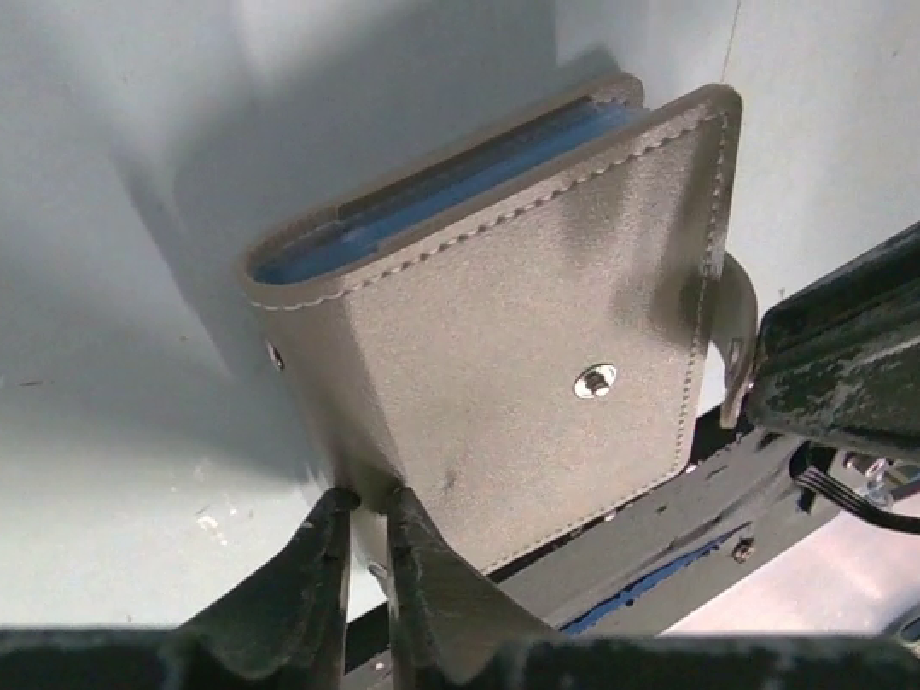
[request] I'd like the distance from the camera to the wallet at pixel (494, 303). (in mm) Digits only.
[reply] 116
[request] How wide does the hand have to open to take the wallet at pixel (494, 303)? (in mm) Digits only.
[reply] 78
